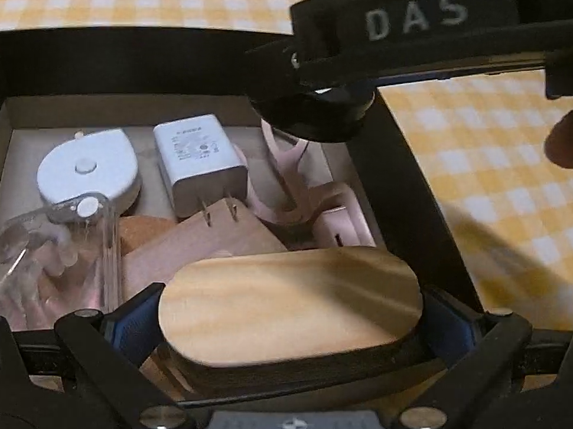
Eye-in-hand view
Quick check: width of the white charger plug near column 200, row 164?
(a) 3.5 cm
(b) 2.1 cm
(a)
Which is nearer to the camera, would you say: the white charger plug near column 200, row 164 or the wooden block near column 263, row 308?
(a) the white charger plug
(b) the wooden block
(b)
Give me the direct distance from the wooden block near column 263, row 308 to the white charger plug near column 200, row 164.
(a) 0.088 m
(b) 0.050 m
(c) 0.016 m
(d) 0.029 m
(a)
